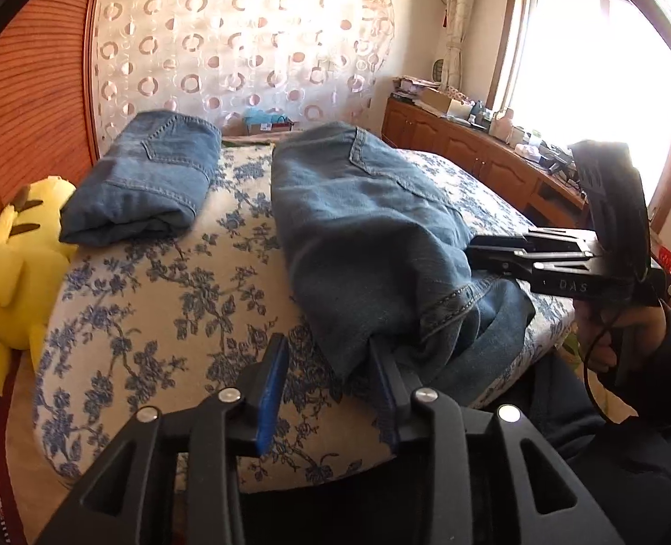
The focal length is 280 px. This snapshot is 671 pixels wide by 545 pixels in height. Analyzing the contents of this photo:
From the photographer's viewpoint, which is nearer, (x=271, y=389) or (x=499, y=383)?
(x=271, y=389)

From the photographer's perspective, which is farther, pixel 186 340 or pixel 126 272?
pixel 126 272

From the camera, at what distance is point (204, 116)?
1636 millimetres

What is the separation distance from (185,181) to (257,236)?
0.107 metres

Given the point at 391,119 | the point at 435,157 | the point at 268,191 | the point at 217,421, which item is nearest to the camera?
the point at 217,421

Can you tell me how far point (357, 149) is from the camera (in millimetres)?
238

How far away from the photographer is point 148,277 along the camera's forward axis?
202 mm

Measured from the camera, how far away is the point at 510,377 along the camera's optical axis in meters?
0.205

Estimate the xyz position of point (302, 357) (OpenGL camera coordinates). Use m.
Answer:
(-0.021, -0.056, -0.179)

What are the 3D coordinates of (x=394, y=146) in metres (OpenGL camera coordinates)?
(0.496, 1.045, -2.140)

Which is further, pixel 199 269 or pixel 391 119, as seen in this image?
pixel 391 119

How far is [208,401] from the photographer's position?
6.8cm

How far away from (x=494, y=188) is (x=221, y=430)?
169.0 cm

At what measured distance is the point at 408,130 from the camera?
1937 mm

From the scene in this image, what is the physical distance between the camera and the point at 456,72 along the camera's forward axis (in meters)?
1.655

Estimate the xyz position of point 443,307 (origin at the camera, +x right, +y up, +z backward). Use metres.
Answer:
(0.049, -0.016, -0.120)

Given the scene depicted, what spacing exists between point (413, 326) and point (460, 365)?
4.0cm

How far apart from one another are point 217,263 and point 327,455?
177mm

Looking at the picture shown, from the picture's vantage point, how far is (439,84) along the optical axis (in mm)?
1787

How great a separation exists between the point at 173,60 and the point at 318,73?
3.523 feet

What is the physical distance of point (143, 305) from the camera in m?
0.181

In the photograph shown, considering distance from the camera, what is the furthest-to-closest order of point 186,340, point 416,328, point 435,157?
1. point 435,157
2. point 186,340
3. point 416,328

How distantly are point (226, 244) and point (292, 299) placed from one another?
0.298 feet
